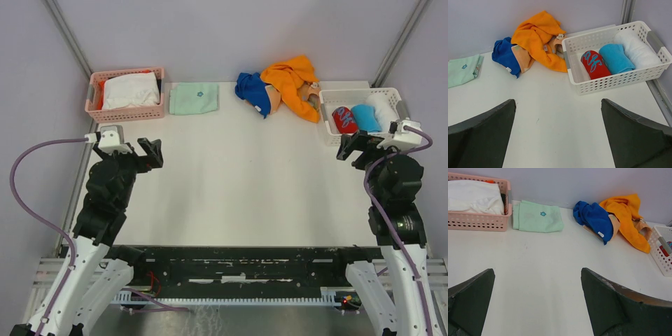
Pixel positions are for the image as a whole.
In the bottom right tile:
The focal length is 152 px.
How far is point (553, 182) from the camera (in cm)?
60.3
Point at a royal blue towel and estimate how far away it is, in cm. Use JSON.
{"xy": [594, 217], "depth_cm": 62.0}
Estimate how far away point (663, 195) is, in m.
0.684
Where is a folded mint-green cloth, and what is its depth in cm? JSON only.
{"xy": [537, 219], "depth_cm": 59.1}
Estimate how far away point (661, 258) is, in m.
0.594
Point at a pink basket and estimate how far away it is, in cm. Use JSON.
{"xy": [458, 222], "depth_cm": 47.3}
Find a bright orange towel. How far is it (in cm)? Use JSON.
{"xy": [627, 213], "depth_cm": 64.8}
